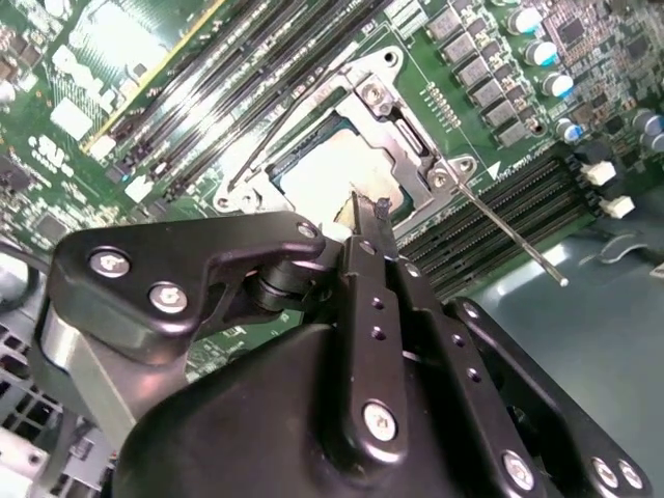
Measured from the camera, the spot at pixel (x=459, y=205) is 7 inches away.
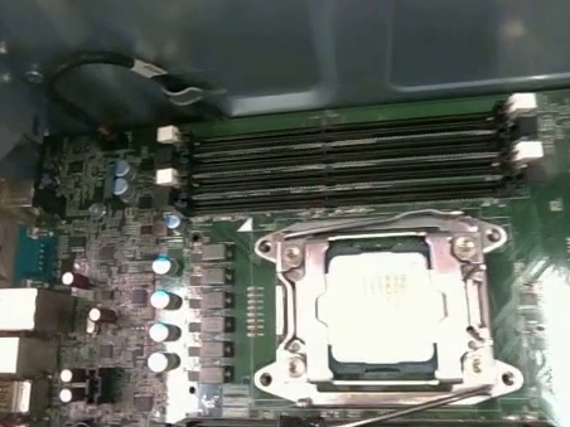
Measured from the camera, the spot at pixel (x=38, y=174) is 10 inches away.
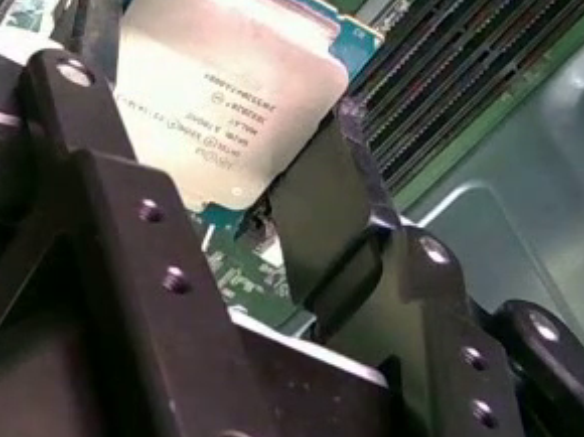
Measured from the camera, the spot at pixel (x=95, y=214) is 3 inches away.
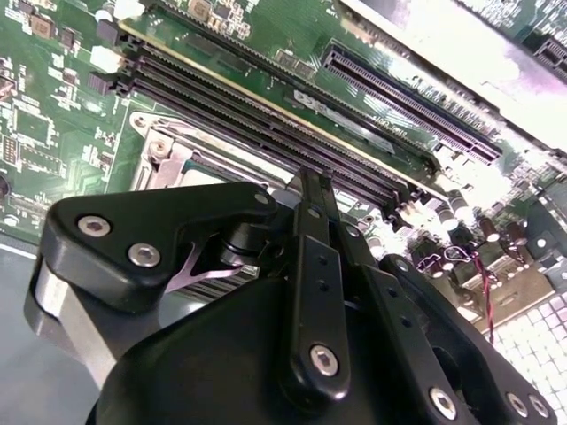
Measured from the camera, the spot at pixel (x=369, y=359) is 3 inches away.
